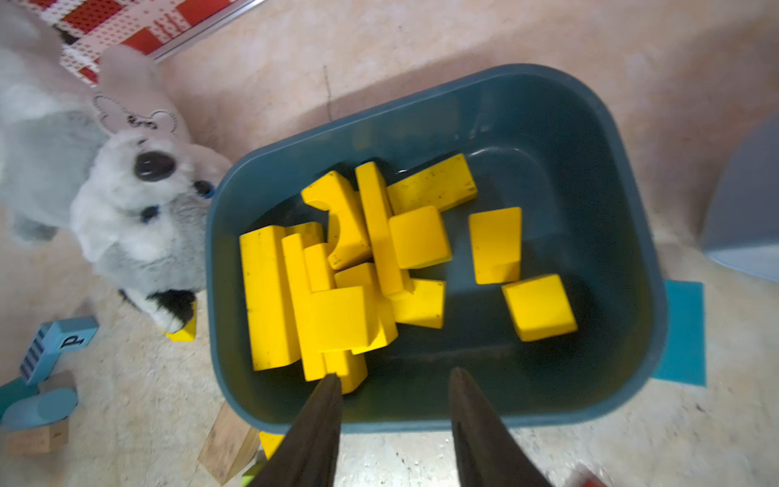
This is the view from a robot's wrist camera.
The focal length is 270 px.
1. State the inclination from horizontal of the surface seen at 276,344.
1°
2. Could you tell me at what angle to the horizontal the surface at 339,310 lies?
4°
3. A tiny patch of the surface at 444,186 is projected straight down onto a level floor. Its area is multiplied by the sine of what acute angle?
89°
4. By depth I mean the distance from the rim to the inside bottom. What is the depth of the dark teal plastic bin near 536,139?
6.4cm
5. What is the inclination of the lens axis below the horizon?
73°
